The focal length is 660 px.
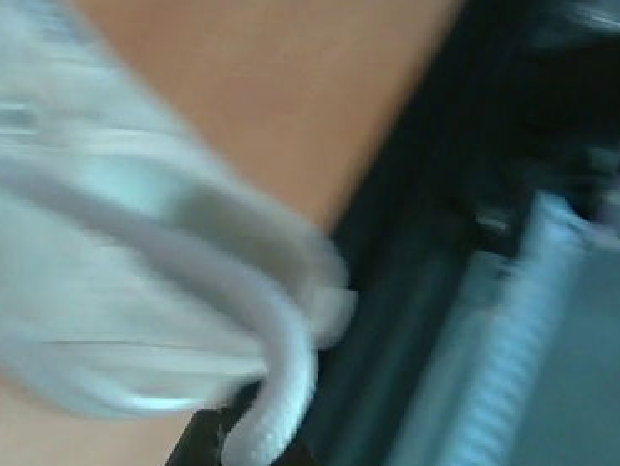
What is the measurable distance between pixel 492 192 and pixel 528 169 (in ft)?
0.116

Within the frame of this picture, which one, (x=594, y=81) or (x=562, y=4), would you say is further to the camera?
(x=562, y=4)

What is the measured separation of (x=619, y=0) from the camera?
511mm

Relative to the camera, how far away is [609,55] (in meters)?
0.344

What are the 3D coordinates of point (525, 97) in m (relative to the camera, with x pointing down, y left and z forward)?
(-0.077, -0.121, 0.383)

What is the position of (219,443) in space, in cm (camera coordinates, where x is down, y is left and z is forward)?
(2.5, 1.1, 7.9)

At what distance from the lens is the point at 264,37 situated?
0.890 feet

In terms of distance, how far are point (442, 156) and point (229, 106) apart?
0.135 metres

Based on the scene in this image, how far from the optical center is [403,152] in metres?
0.330

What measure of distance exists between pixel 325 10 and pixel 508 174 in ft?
0.495

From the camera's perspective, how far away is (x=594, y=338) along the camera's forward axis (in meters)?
0.446

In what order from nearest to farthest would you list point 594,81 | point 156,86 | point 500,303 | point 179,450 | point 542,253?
point 179,450 → point 156,86 → point 594,81 → point 500,303 → point 542,253

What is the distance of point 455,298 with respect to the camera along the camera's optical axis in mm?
346

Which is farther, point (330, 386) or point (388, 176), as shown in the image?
point (388, 176)

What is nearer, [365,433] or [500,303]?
[365,433]

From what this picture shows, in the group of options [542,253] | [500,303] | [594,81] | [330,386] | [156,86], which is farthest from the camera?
[542,253]

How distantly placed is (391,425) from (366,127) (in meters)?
0.138

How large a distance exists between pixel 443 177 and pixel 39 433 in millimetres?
232

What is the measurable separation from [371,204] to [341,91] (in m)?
0.054

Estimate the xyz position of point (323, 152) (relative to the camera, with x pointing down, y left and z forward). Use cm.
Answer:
(-3.6, -0.5, 29.1)

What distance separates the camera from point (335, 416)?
0.927 ft

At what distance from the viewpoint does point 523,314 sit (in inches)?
15.35

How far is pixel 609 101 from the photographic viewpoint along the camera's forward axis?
1.114 ft
